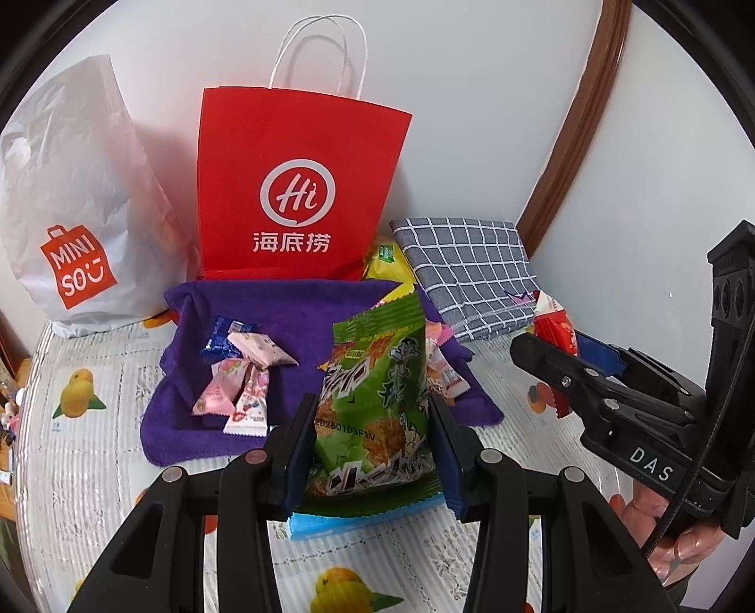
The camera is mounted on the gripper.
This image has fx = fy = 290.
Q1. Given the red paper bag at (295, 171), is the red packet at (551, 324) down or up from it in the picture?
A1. down

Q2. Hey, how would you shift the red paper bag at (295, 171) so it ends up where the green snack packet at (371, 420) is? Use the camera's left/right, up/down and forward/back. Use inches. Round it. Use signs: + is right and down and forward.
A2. +3, +8, -7

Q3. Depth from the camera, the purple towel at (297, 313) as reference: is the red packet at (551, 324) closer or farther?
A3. closer

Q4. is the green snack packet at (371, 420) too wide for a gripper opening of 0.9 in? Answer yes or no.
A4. yes

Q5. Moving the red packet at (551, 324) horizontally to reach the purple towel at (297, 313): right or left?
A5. left

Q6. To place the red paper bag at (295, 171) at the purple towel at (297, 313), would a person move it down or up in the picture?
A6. down

